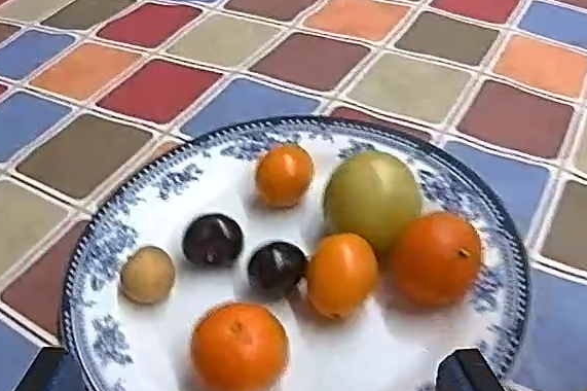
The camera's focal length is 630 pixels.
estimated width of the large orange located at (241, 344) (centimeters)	4
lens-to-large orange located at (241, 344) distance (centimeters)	24
